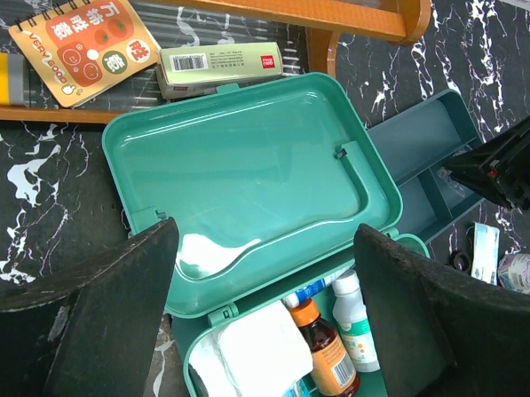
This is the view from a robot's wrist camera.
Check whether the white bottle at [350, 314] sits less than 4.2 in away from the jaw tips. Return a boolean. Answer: False
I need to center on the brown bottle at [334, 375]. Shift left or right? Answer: right
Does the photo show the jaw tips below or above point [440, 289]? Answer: Above
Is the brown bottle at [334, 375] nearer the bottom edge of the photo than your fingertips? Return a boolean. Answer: True
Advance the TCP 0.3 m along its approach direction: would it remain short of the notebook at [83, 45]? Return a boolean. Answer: False
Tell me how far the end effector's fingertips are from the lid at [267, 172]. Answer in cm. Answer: 15.2
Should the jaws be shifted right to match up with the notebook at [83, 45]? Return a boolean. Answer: False
